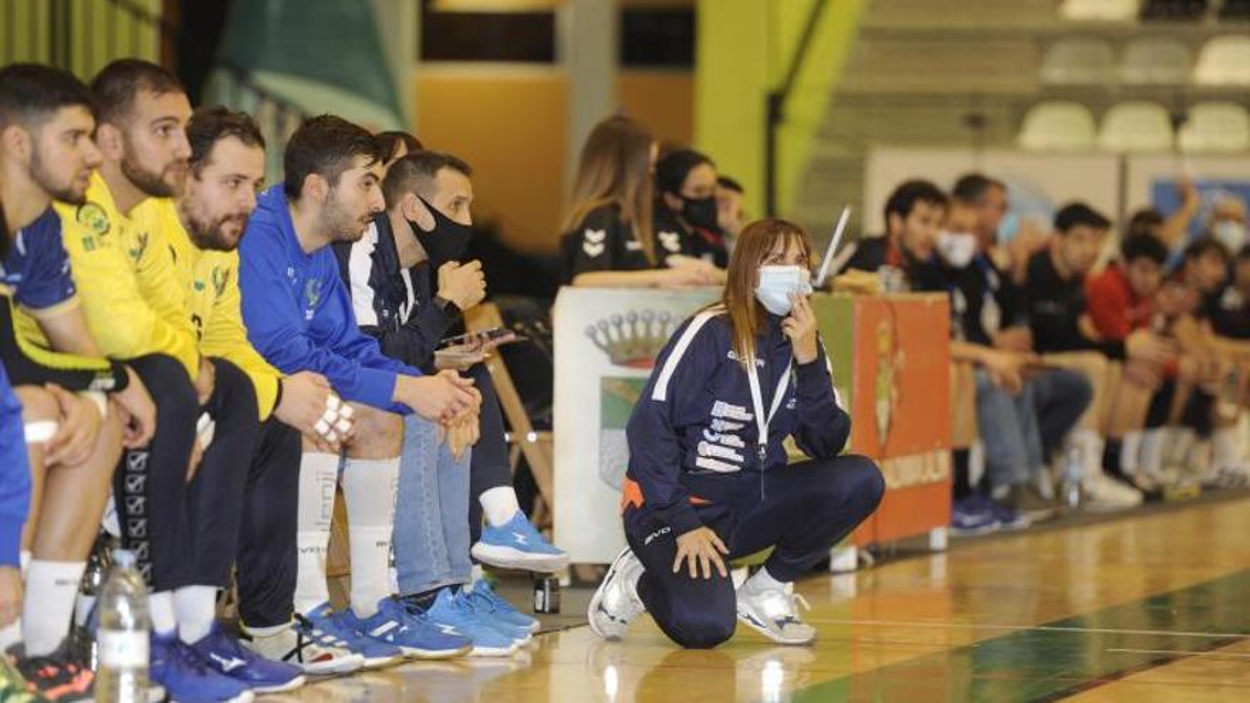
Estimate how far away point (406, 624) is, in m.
10.622
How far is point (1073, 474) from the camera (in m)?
19.967
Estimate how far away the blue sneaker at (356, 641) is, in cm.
1042.4
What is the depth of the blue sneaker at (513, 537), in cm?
1159.5
